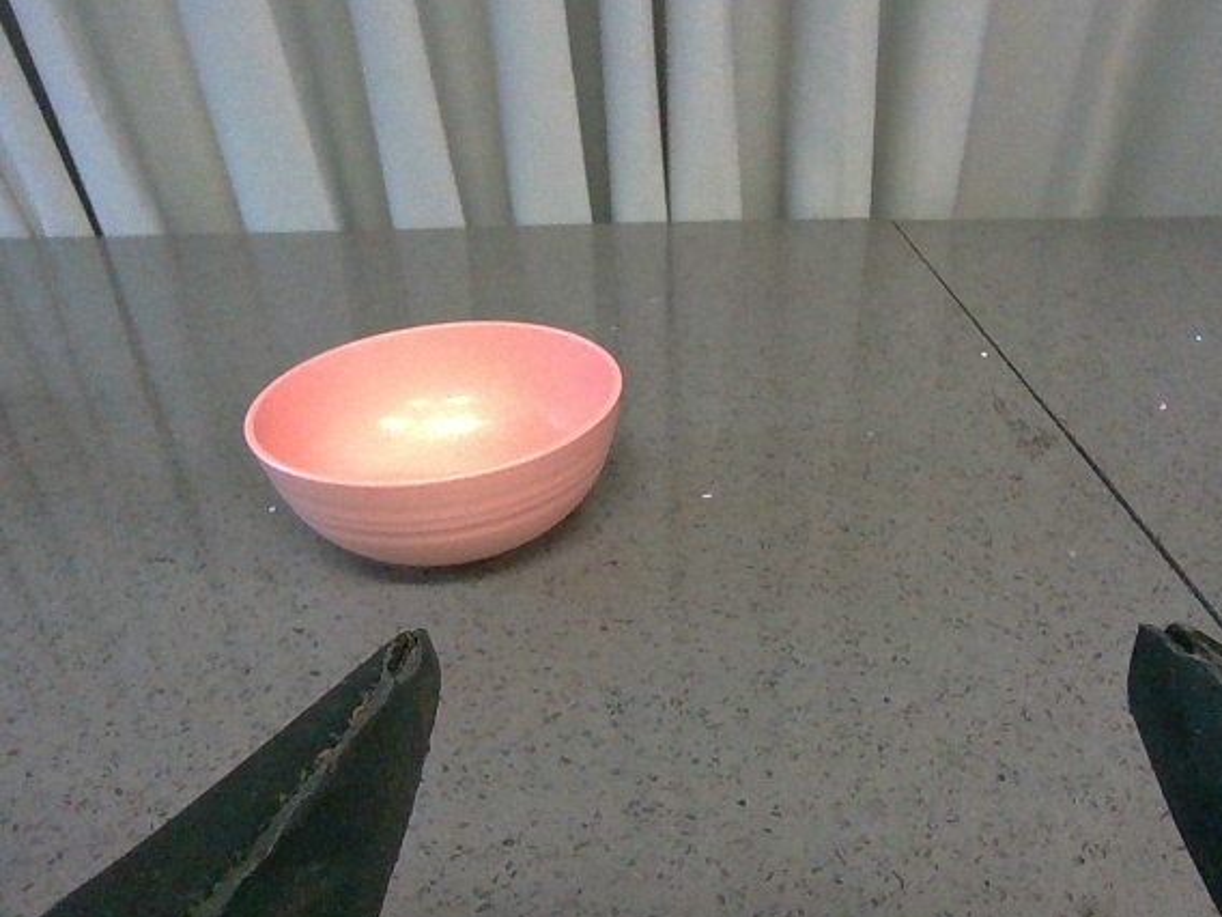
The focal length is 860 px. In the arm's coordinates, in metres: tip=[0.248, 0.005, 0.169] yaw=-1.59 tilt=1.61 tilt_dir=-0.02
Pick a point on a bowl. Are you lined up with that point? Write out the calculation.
Bowl: at (442, 444)
Where the gripper would land if it went straight down: below the picture
Error right in the picture ≈ -0.121 m
Error up in the picture ≈ 0.258 m
Picture right, in the arm's axes = (cos(yaw), sin(yaw)) = (cos(-1.59), sin(-1.59)) = (-0.019, -1.000)
Picture up, in the arm's axes = (-sin(yaw), cos(yaw)) = (1.000, -0.019)
Move = error right × picture right + error up × picture up = -0.121 × (-0.019, -1.000) + 0.258 × (1.000, -0.019) = (0.260, 0.116) m
New position = tip + move = (0.248, 0.005) + (0.260, 0.116) = (0.508, 0.121) m
Length of the move = √(0.260² + 0.116²) = 0.285 m
Lined up (within 0.02 m)? 0.285 ≥ 0.02, so no
